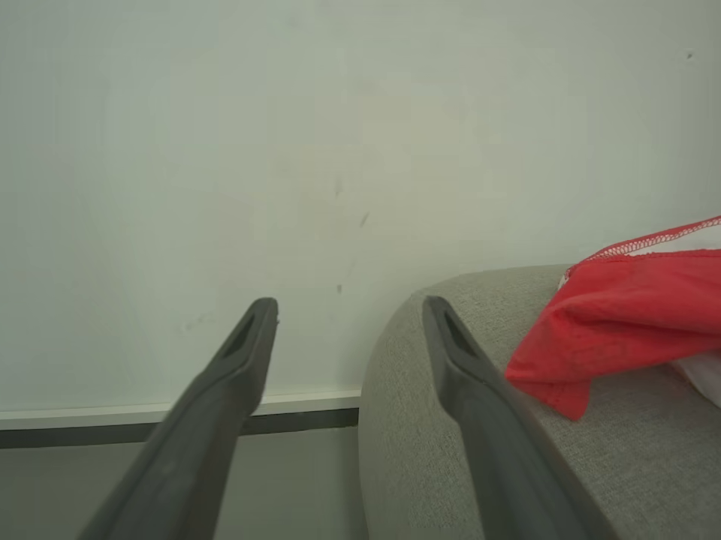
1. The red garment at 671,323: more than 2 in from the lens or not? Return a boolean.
true
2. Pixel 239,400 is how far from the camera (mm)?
approx. 84 mm
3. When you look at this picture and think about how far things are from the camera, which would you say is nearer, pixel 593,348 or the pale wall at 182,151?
pixel 593,348
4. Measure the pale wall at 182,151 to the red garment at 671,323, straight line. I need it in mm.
approx. 420 mm
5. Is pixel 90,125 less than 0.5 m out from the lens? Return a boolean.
true
